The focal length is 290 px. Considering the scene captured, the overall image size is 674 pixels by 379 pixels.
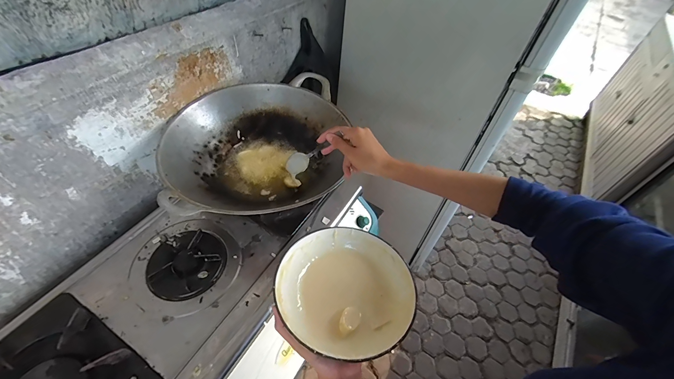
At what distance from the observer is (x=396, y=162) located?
0.437 meters

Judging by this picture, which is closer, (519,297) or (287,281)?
(287,281)

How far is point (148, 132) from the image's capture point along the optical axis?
23.31 inches

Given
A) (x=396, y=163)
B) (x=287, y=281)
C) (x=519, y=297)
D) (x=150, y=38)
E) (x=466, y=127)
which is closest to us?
(x=287, y=281)

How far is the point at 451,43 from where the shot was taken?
76.3 cm

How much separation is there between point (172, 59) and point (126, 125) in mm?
154

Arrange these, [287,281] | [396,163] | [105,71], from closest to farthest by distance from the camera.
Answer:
1. [287,281]
2. [396,163]
3. [105,71]

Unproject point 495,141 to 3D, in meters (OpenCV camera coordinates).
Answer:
(0.453, -0.136, 0.840)

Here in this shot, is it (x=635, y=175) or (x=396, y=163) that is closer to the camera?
(x=396, y=163)

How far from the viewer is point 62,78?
451 mm

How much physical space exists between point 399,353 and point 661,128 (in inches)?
63.51

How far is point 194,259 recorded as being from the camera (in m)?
0.550

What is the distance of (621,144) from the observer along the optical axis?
5.527ft

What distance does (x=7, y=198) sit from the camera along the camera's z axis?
449 millimetres

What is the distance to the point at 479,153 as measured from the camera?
887mm

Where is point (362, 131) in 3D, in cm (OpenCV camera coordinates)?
(3.9, -8.9, 45.6)

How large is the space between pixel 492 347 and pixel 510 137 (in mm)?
1674

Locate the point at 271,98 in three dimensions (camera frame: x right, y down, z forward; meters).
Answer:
(-0.156, -0.215, 0.698)

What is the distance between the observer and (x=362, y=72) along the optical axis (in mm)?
949

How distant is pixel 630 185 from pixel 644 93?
0.646 metres

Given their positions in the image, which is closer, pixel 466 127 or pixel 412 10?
pixel 412 10

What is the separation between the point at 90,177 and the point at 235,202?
0.861ft

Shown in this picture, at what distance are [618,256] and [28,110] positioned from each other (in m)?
0.741
